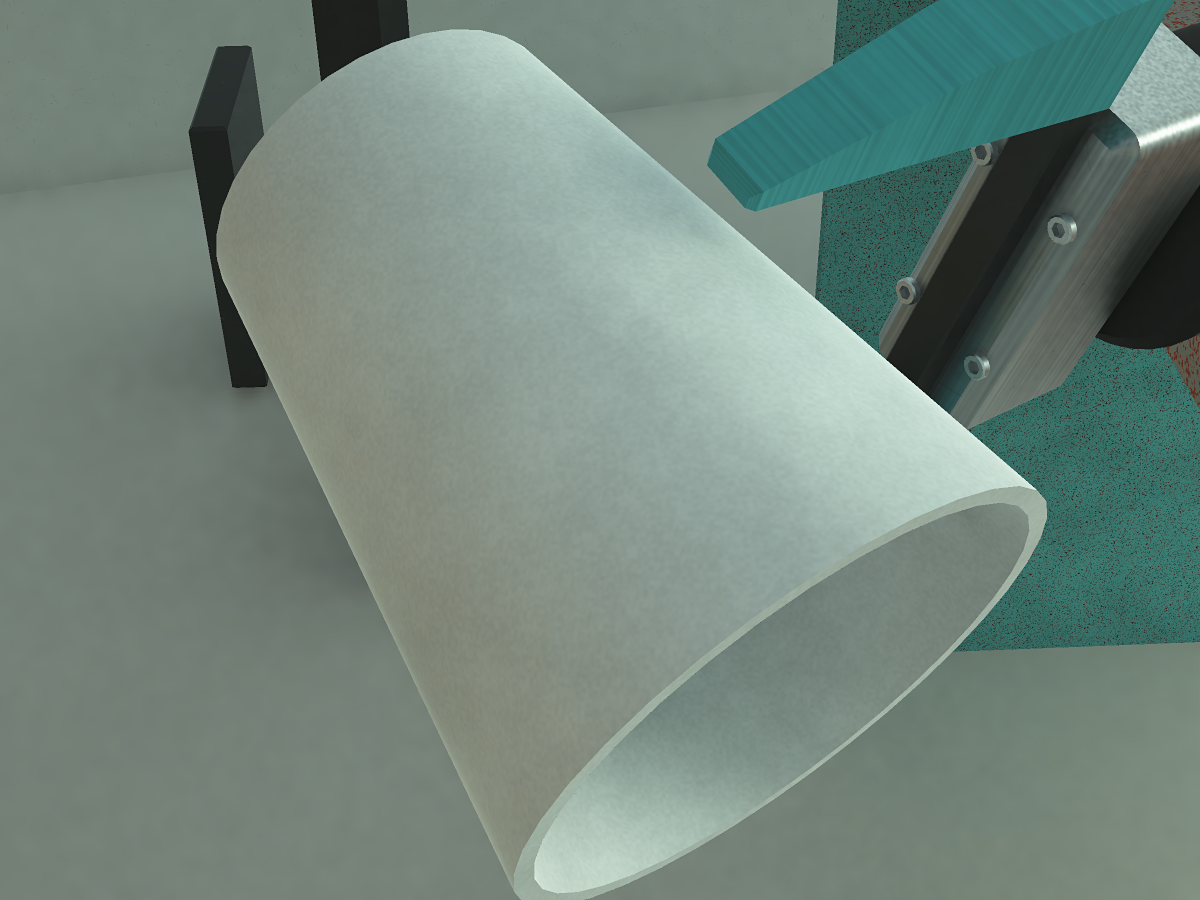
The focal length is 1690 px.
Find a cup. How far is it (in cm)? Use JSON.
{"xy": [599, 458], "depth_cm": 19.8}
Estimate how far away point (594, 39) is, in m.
2.746
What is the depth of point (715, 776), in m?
0.258
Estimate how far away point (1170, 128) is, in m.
0.260
